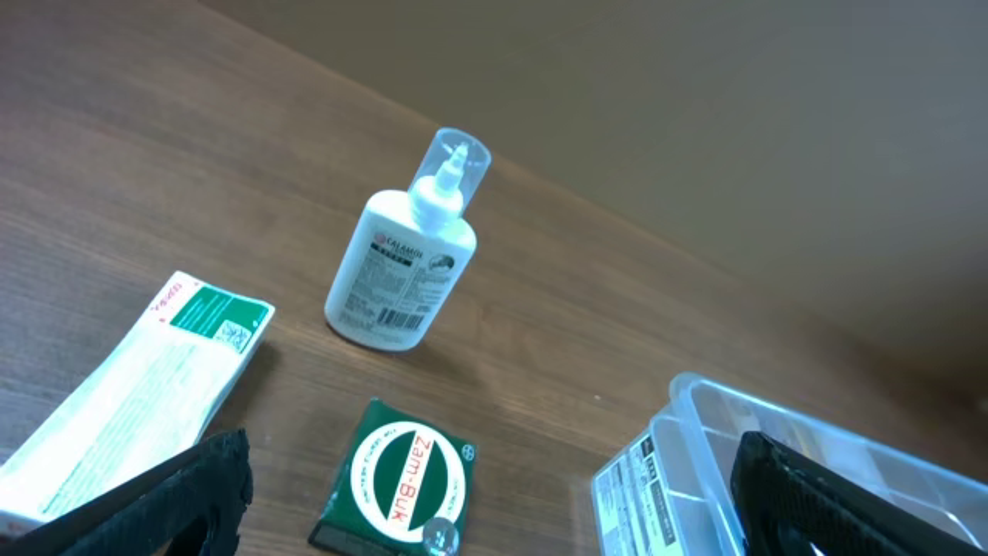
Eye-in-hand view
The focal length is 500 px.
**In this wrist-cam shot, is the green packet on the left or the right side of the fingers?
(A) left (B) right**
A

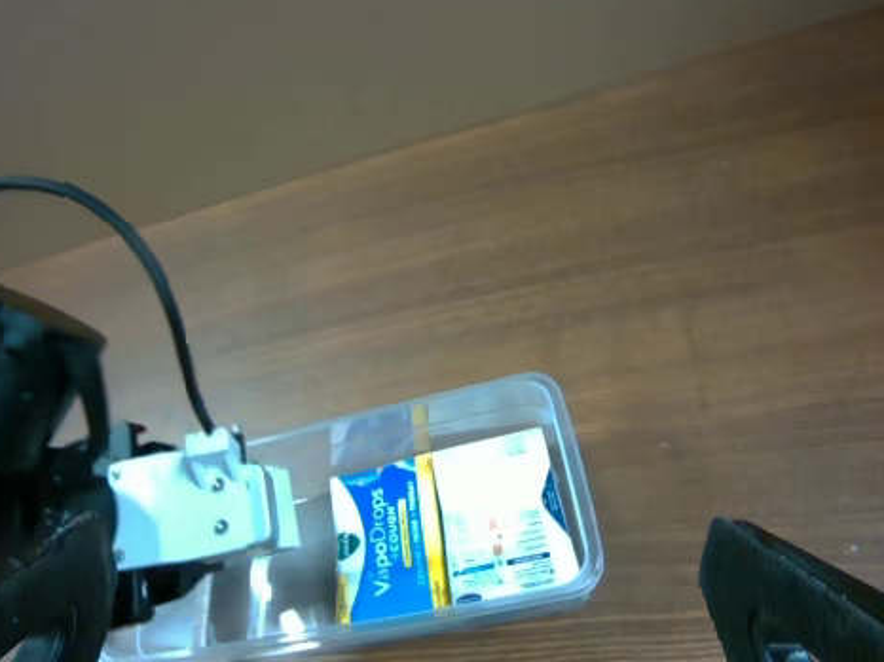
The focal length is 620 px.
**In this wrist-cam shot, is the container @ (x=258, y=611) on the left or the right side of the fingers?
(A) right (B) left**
B

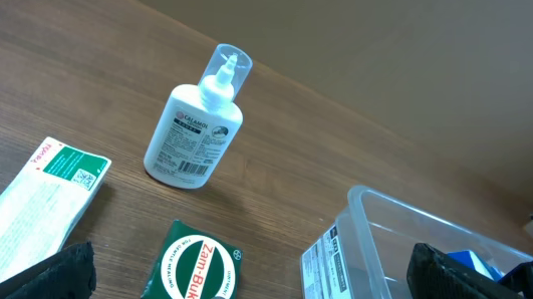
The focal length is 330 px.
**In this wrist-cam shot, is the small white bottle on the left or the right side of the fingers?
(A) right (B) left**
B

